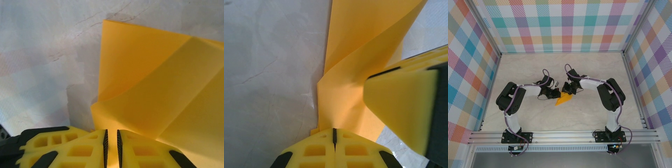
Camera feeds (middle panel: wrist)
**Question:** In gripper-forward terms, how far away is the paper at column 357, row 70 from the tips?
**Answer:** 2cm.

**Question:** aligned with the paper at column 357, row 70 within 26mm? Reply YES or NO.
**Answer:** NO.

